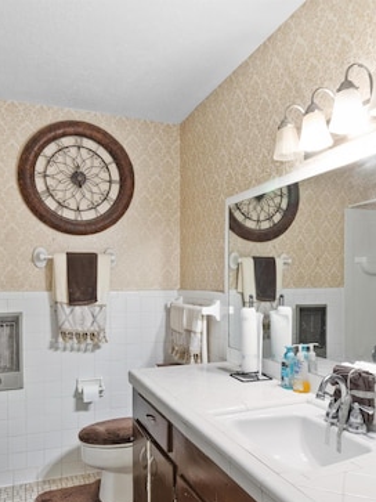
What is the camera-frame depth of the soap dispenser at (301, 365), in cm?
172.5
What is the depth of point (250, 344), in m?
1.98
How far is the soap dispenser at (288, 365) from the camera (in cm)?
177.4
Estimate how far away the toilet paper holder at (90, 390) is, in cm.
280.6
